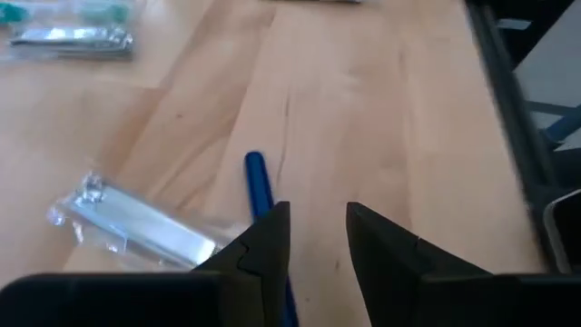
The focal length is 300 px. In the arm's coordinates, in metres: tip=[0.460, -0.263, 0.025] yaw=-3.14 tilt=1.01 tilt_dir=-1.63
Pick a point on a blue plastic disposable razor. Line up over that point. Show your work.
Blue plastic disposable razor: pixel (259, 185)
Where the gripper would land: (312, 239)
Error right in the image ≈ -0.024 m
Error up in the image ≈ 0.022 m
Image right, in the arm's axes = (cos(yaw), sin(yaw)) = (cos(-3.14), sin(-3.14)) = (-1.000, -0.002)
Image up, in the arm's axes = (-sin(yaw), cos(yaw)) = (0.002, -1.000)
Move = error right · image right + error up · image up = -0.024 · (-1.000, -0.002) + 0.022 · (0.002, -1.000) = (0.024, -0.022) m
Goal = tip + move = (0.460, -0.263) + (0.024, -0.022) = (0.484, -0.285) m
Length of the move = √(0.024² + (-0.022)²) = 0.033 m
Lined up before the move (within 0.02 m)? 0.033 ≥ 0.02, so no
